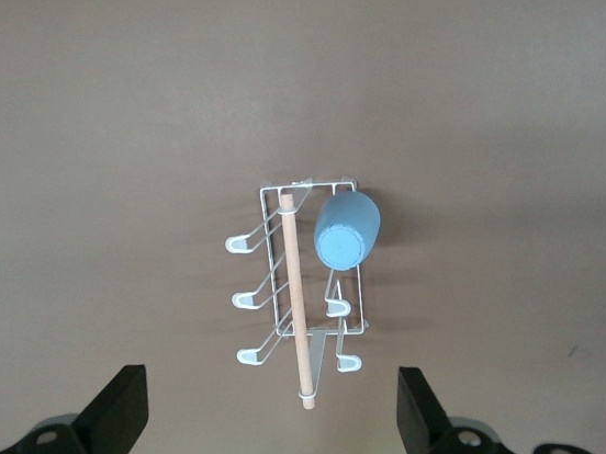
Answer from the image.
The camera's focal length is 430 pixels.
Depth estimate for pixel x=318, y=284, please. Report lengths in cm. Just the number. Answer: 64
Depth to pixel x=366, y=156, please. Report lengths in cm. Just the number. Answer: 58
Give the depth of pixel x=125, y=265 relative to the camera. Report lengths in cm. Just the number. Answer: 67
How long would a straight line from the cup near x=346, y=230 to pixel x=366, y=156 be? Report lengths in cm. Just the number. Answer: 18
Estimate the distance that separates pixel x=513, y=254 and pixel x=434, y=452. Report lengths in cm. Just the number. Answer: 55
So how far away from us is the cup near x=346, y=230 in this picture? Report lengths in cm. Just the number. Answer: 44
